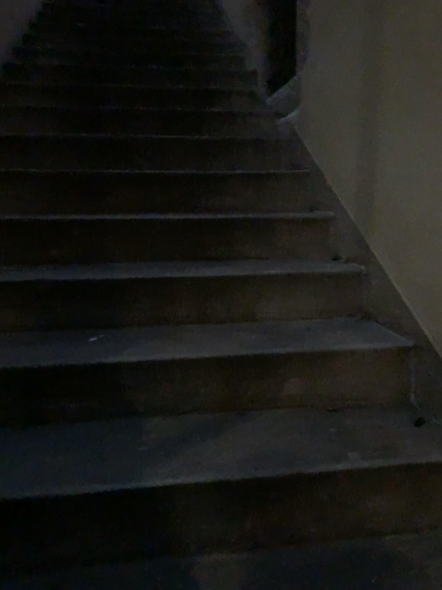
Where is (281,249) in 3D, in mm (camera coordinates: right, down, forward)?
(245, -160, 1979)

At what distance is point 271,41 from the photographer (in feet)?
10.7

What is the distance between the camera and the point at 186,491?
107 centimetres

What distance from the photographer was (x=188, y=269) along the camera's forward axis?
5.67ft

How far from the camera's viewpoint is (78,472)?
109 centimetres

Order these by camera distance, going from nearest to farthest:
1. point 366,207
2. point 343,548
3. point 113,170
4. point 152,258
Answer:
1. point 343,548
2. point 366,207
3. point 152,258
4. point 113,170

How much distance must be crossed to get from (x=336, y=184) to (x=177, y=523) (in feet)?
4.80

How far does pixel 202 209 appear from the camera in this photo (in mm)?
2111

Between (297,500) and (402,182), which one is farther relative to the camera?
(402,182)

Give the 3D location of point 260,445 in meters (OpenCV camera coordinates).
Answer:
(0.10, 0.39, 1.22)

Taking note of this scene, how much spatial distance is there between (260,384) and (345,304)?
52 centimetres

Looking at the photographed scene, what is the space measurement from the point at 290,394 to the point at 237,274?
48 centimetres

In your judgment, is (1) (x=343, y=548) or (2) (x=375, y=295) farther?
(2) (x=375, y=295)

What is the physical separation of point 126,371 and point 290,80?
202cm

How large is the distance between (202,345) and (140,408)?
25 centimetres

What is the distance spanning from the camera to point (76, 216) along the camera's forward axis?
1.92 meters

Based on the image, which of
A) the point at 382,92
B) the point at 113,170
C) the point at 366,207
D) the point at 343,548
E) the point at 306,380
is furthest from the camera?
the point at 113,170

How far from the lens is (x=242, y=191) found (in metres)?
2.27

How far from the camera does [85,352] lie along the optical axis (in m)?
1.39

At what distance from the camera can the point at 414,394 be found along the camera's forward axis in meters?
1.44

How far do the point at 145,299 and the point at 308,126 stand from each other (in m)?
1.28

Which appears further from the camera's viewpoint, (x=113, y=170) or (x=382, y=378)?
(x=113, y=170)

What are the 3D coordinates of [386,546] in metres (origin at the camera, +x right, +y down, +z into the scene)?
(0.38, 0.59, 1.12)
